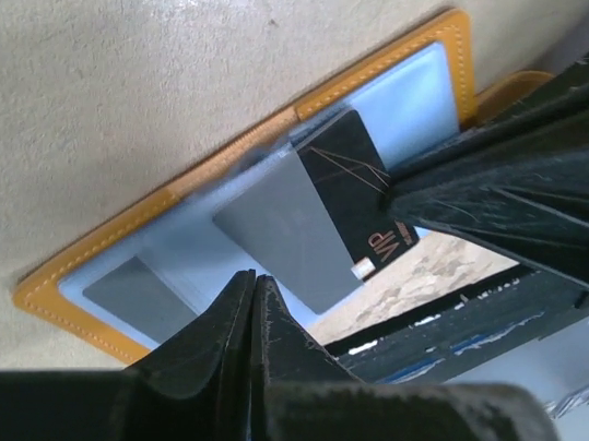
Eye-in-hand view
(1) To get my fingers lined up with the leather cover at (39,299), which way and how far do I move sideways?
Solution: 2.6 inches left
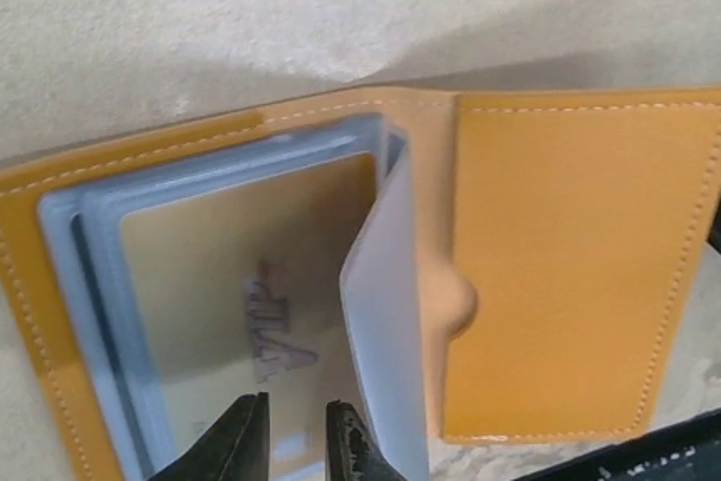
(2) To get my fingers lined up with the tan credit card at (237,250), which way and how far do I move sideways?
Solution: 0.5 inches left
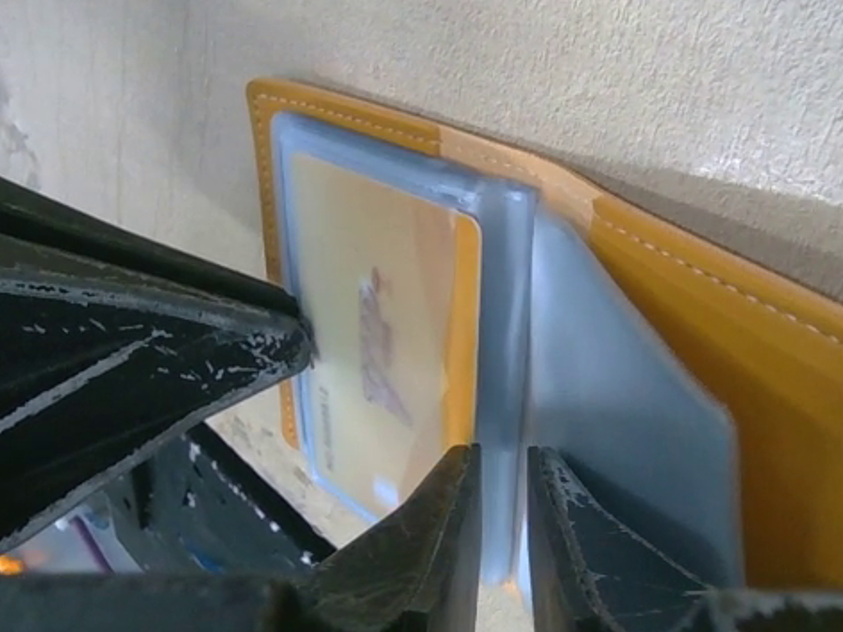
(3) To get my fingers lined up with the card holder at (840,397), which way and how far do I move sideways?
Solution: 1.8 inches right
